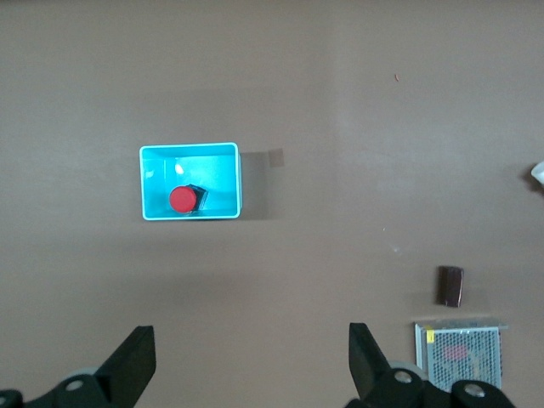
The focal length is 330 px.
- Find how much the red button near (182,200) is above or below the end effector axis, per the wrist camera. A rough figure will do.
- up 5 cm
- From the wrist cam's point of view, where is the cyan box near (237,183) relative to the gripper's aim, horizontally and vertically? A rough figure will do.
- left 4 cm, then up 7 cm
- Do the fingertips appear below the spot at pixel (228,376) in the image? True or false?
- false
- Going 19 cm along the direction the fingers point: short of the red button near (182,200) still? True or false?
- true
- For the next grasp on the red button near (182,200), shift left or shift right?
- left
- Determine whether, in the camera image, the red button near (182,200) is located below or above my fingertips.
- above
